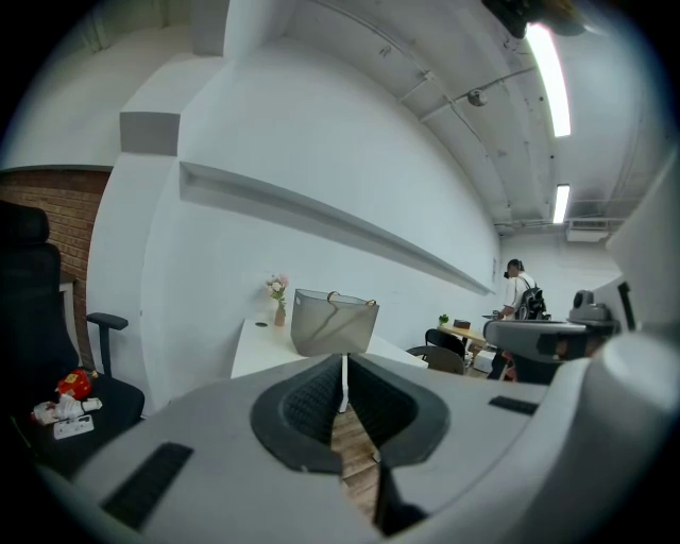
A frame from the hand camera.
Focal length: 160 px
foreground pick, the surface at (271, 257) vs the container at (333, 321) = container at (333, 321)
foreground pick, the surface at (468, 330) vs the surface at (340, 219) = surface at (340, 219)
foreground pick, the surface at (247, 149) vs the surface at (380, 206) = surface at (247, 149)
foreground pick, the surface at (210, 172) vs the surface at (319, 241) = surface at (210, 172)
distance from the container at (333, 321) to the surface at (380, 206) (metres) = 0.864
